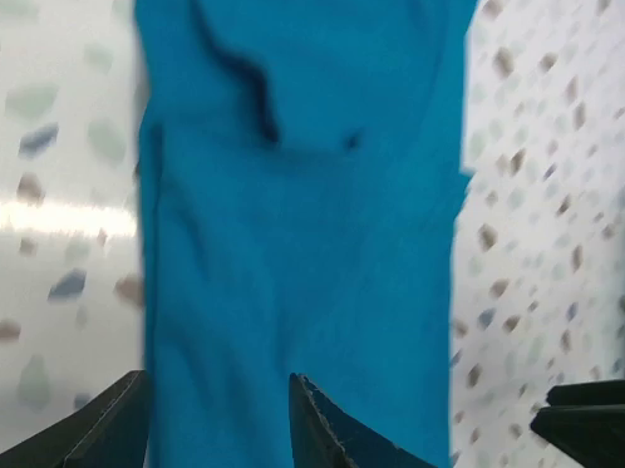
Q: Which way is the cloth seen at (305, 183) from the fingertips, left or right, and how far?
[A] right by 0.040m [B] left by 0.040m
A: A
Q: how much further forward from the fingertips to the cloth
[A] 0.089m [B] 0.132m
A: B
